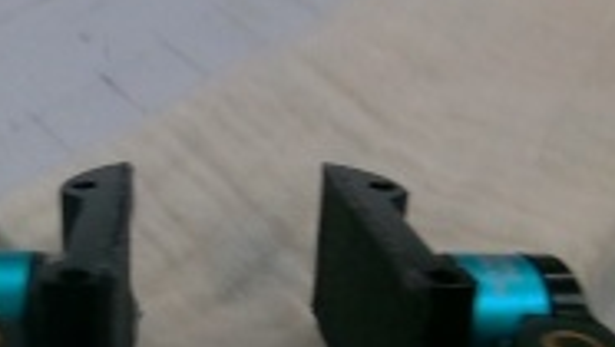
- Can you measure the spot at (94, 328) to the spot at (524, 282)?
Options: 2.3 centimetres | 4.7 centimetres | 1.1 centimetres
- 4.7 centimetres
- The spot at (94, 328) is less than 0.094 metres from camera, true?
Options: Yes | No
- Yes
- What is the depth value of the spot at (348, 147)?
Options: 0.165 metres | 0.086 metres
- 0.165 metres
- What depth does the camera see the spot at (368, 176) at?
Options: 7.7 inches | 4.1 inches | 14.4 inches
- 4.1 inches
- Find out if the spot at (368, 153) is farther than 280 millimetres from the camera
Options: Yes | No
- No
